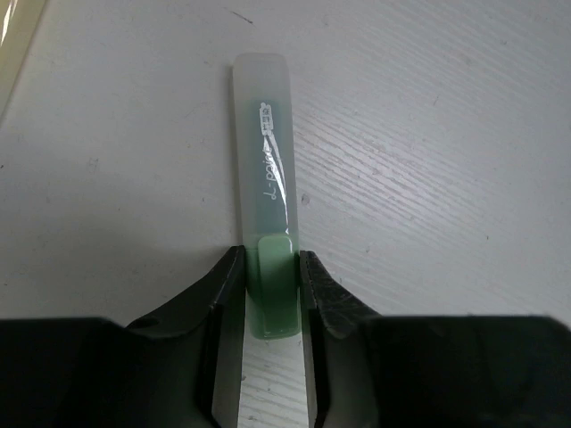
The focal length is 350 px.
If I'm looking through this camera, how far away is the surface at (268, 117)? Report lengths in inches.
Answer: That's 5.7 in.
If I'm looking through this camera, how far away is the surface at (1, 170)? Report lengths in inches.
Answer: That's 5.3 in.
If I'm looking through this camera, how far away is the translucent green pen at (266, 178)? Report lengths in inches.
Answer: That's 5.6 in.
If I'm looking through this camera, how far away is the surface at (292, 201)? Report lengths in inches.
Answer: That's 5.8 in.
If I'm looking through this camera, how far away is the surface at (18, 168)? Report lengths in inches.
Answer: That's 5.3 in.
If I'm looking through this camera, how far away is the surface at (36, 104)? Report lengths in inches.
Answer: That's 5.3 in.
